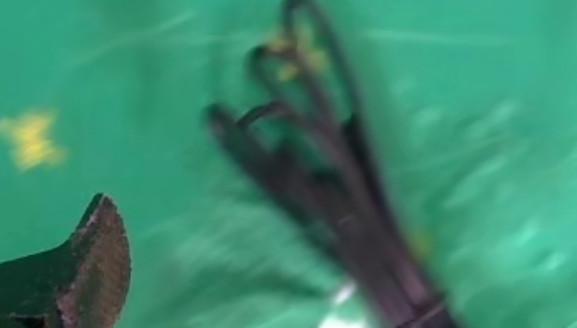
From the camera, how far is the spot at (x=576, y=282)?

0.186 meters

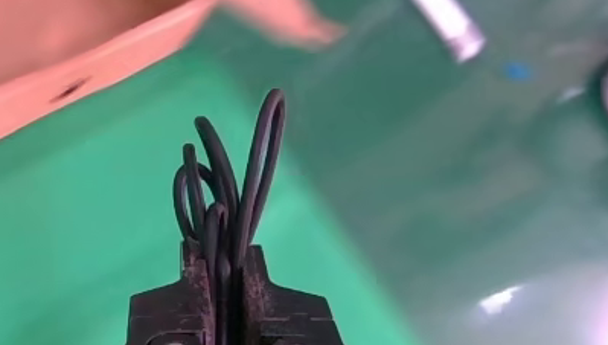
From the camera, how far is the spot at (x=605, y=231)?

0.633 meters

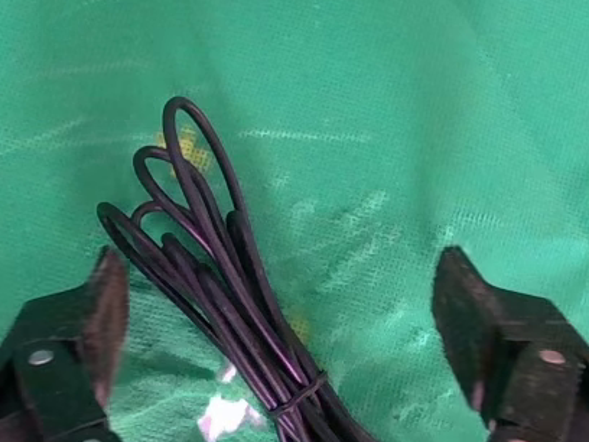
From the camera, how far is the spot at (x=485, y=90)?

0.188 meters

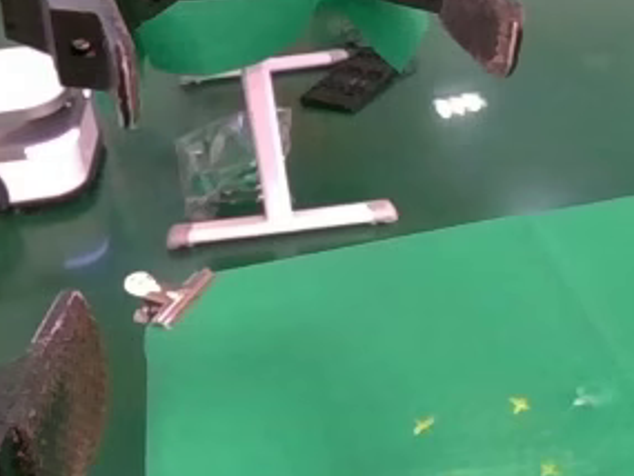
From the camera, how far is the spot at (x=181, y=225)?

2.278 meters

